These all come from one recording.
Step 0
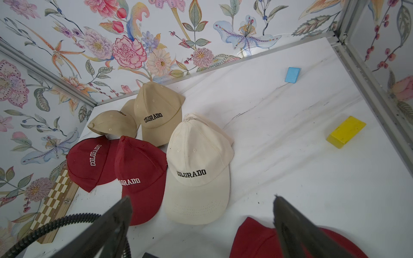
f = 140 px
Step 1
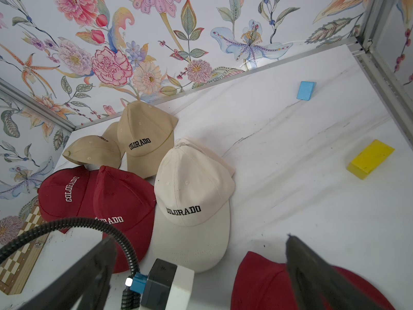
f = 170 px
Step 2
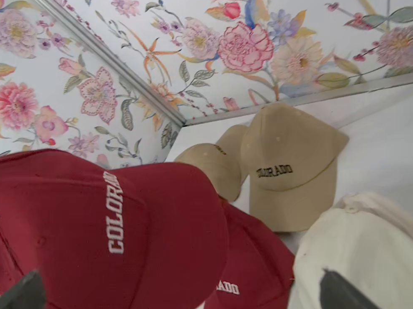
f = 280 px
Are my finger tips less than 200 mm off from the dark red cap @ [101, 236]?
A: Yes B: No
A

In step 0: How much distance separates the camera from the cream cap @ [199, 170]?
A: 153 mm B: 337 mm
B

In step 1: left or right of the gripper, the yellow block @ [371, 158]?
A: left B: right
B

